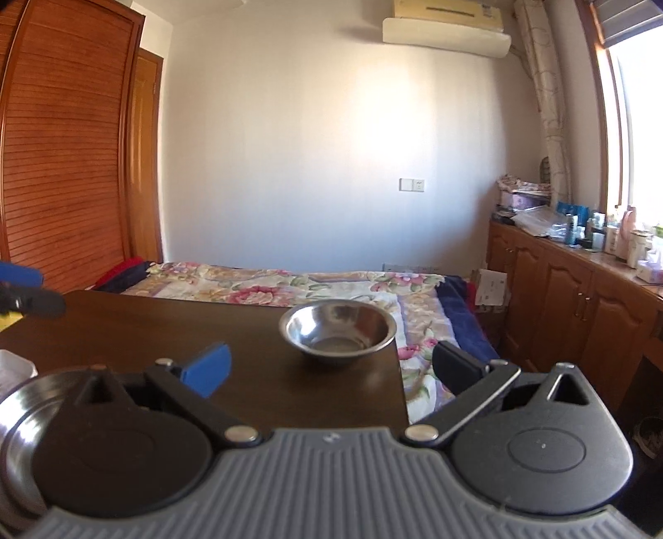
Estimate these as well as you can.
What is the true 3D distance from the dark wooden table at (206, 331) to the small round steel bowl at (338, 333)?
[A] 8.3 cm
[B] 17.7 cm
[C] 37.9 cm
B
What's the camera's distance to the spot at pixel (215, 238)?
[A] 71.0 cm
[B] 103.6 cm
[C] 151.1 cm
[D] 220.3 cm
D
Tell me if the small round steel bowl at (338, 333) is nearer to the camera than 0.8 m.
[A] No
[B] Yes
B
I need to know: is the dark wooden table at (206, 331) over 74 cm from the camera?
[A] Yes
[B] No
B
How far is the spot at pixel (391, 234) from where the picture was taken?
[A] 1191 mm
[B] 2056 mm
B
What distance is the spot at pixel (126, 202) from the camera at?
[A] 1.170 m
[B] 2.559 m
A
